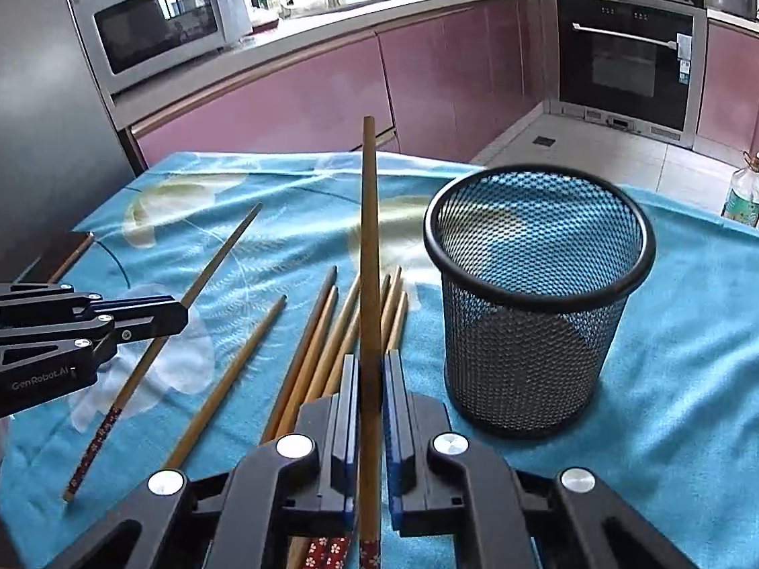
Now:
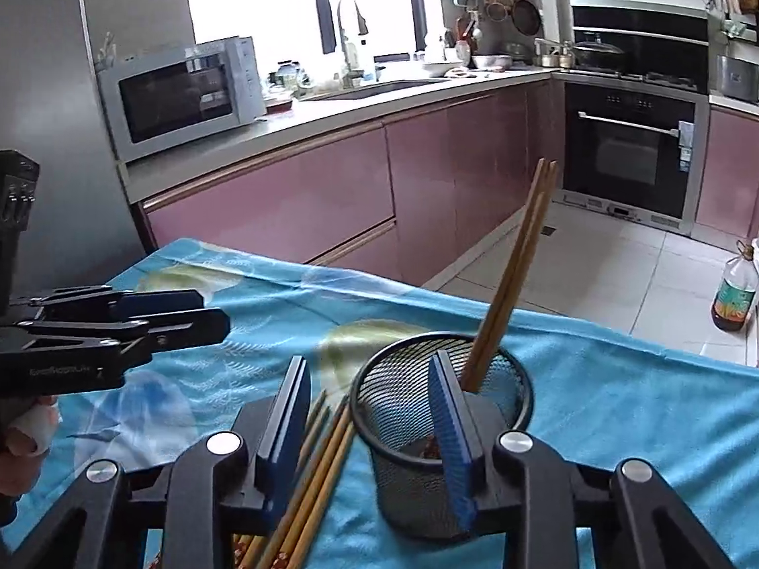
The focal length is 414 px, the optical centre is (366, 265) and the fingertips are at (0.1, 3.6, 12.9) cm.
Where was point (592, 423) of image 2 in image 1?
[666, 289]
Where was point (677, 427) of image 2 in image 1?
[751, 296]
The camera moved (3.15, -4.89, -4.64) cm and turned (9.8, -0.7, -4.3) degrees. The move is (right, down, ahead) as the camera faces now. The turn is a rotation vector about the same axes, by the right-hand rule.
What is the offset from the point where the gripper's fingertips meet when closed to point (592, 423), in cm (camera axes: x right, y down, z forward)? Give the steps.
Match in image 1: (666, 289)
Lens distortion: too large to triangulate
Depth by eye ~ 25.4 cm
Right of the camera ~ 16.6 cm
Down from the camera ~ 11.5 cm
From the fingertips = (right, down, depth) - fingertips = (16.6, 11.5, 25.4) - (0.1, 3.6, 12.9) = (16.5, 7.9, 12.5) cm
Would the fingertips close on that exact spot? no
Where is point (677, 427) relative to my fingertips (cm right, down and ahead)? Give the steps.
Match in image 1: (751, 296)
Lens distortion: too large to triangulate
Depth by eye ~ 22.5 cm
Right of the camera ~ 23.2 cm
Down from the camera ~ 12.1 cm
From the fingertips = (right, down, depth) - fingertips = (23.2, 12.1, 22.5) - (0.1, 3.6, 12.9) = (23.1, 8.5, 9.6) cm
Would the fingertips close on that exact spot? no
